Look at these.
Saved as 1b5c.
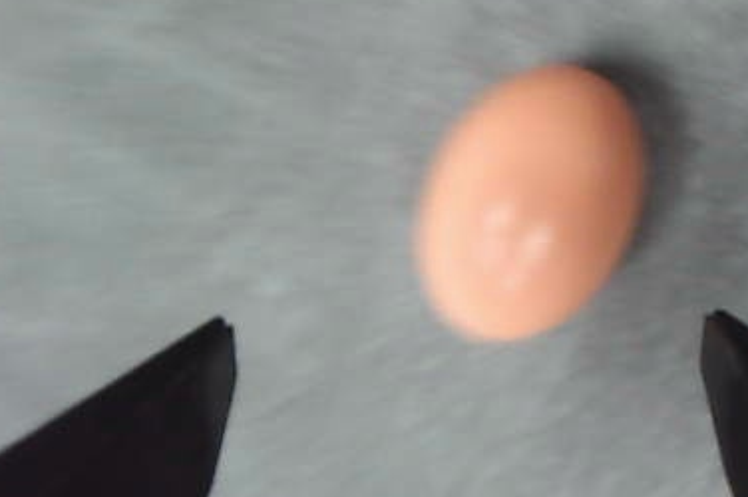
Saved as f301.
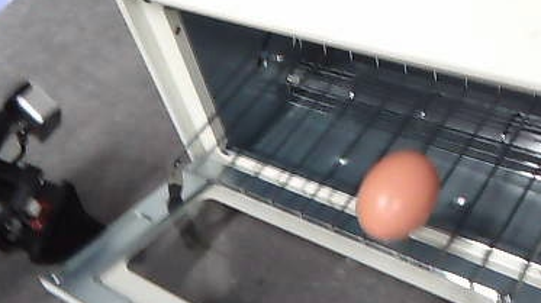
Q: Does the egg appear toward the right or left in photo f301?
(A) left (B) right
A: (B)
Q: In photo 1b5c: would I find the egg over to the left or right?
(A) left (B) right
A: (B)
